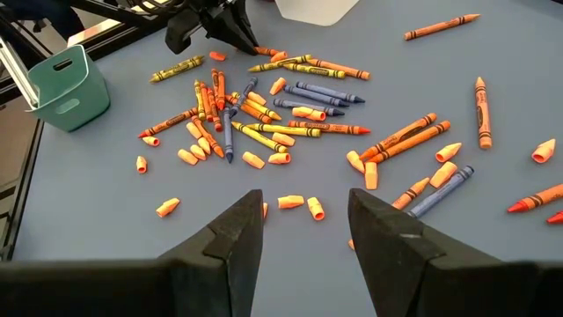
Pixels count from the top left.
Question: How much left-right adjustment before the fingers are lined up with the orange crayon near (435, 130)?
Answer: Right: 14.0 centimeters.

Question: Robot self-check: advance 43 centimeters in gripper direction; still short of the orange crayon near (435, 130)?
Answer: No.

